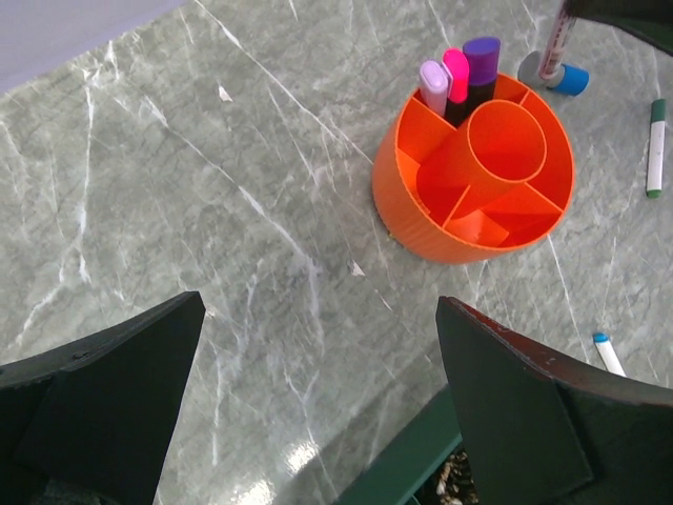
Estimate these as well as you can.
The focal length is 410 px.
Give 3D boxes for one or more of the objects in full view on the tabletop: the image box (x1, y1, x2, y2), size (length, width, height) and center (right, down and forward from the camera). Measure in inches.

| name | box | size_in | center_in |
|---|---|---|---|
| orange pen holder | [372, 75, 574, 263] | [6.0, 5.2, 4.7] | [4.3, -2.4, 13.6] |

